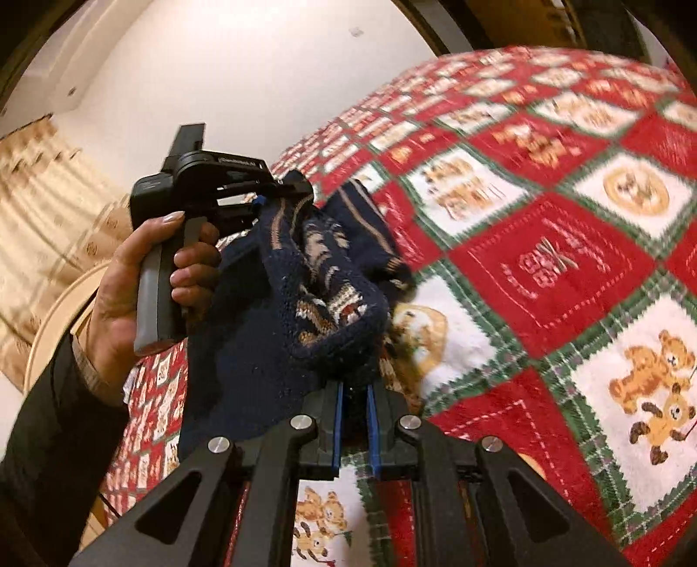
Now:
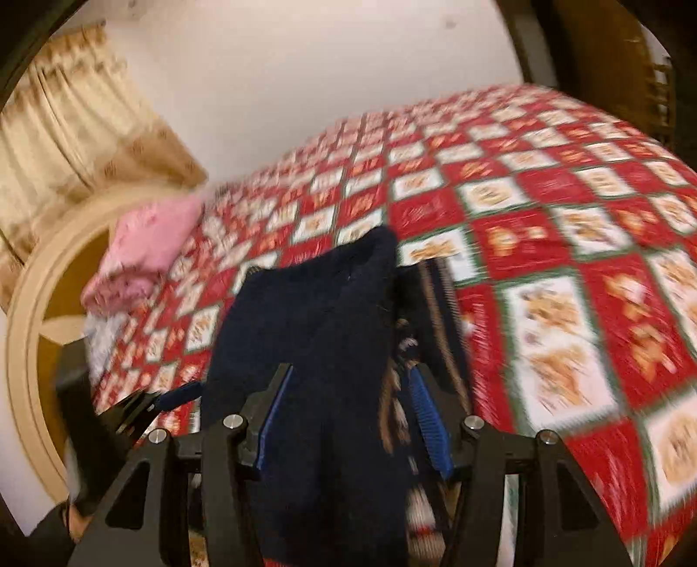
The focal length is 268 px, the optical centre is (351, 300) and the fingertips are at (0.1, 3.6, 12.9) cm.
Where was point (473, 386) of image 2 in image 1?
[395, 239]
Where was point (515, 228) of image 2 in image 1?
[411, 142]
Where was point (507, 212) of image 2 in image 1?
[405, 137]
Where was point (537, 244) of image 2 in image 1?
[430, 143]
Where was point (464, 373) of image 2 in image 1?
[385, 233]
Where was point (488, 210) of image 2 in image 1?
[391, 143]
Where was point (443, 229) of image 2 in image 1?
[359, 170]
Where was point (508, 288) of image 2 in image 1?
[410, 175]
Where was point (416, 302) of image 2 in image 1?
[339, 209]
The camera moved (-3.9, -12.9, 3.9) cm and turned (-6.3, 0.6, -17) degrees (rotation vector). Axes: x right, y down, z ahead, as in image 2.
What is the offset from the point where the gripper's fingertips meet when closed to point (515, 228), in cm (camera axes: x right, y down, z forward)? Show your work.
Same point in image 1: (411, 142)
Lens distortion: too large to triangulate
Depth by eye ~ 24.3 cm
Right of the camera ~ 17.8 cm
Down from the camera ~ -7.8 cm
From the fingertips = (right, down, depth) - fingertips = (17.8, -7.8, 24.3) - (0.1, 3.6, 12.9) = (17.7, -11.4, 11.4) cm
If I closed now, would that point be between the fingertips? no
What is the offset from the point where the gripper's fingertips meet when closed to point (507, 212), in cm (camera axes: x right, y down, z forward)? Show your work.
Same point in image 1: (405, 137)
Lens distortion: too large to triangulate
Depth by eye ~ 26.0 cm
Right of the camera ~ 18.1 cm
Down from the camera ~ -10.2 cm
From the fingertips = (right, down, depth) - fingertips = (18.1, -10.2, 26.0) - (0.1, 3.6, 12.9) = (18.0, -13.8, 13.1) cm
If I closed now, would that point be between the fingertips? no
